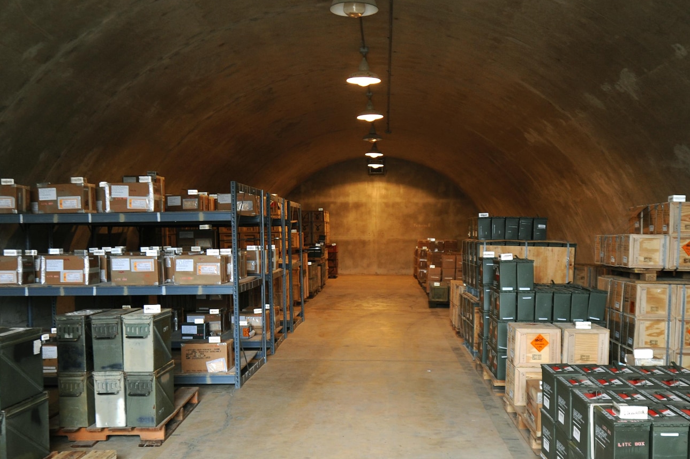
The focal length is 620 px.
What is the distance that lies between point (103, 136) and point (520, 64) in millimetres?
7114

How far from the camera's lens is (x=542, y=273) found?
980cm

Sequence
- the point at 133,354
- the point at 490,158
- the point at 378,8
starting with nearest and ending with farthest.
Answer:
1. the point at 133,354
2. the point at 378,8
3. the point at 490,158

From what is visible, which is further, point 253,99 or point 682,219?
point 253,99

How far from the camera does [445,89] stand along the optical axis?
1394cm

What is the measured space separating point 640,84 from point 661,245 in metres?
2.19

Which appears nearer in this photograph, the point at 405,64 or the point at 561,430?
the point at 561,430

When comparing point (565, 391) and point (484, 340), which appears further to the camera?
point (484, 340)

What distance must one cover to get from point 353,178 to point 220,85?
1579 cm

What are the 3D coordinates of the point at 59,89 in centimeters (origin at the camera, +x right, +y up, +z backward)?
(-387, 188, -862)

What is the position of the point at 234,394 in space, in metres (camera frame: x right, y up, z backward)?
(-1.49, -2.23, -8.25)

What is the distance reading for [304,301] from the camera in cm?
1646

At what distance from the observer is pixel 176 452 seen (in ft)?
20.0

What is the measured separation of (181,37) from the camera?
929 cm

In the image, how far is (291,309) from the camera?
44.2 ft

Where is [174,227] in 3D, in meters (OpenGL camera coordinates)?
(-3.24, 0.03, -11.87)

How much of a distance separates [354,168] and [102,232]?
17006 millimetres

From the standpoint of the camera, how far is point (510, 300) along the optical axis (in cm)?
798

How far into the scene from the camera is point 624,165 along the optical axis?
11148mm

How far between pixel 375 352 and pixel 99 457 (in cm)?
616

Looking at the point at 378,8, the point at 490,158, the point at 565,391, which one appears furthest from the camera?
the point at 490,158

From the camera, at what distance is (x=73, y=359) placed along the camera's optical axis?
249 inches

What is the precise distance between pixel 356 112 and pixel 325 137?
333cm
